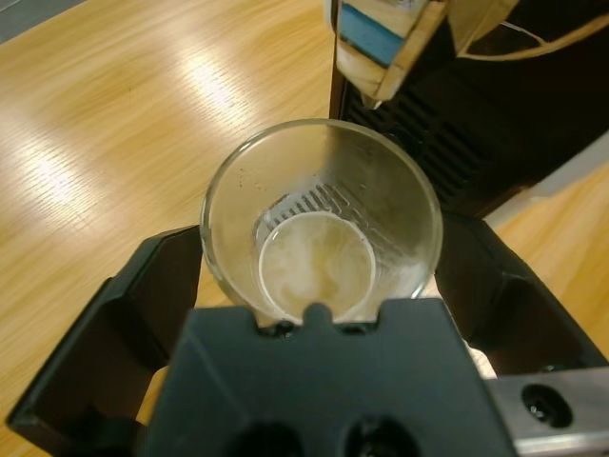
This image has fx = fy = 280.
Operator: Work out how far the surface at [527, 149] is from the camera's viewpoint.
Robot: 7.8 centimetres.
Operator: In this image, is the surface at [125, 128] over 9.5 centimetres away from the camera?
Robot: Yep.
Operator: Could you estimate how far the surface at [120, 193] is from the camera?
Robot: 20.6 centimetres.
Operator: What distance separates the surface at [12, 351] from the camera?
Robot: 16.8 centimetres.
